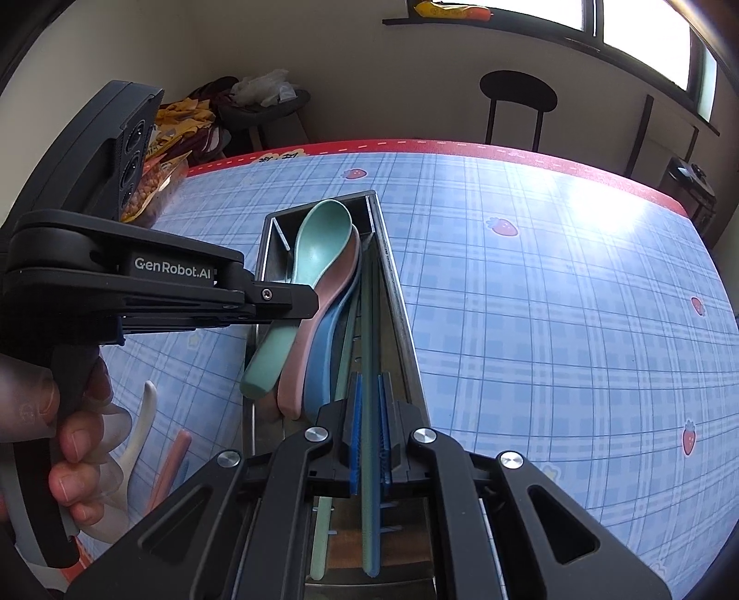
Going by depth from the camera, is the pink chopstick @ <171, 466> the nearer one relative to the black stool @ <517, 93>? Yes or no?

Yes.

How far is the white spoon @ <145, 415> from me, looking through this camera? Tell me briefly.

Roughly 17.3 cm from the viewpoint.

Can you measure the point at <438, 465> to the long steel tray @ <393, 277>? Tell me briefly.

Close to 12.2 cm.

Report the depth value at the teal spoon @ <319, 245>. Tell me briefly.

Somewhere near 17.8 cm.

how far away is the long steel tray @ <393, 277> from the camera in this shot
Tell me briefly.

Depth: 17.1 cm.

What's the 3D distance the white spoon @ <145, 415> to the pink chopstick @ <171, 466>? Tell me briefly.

That's roughly 5.3 cm.

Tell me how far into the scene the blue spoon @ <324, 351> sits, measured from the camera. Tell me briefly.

Around 16.9 cm.

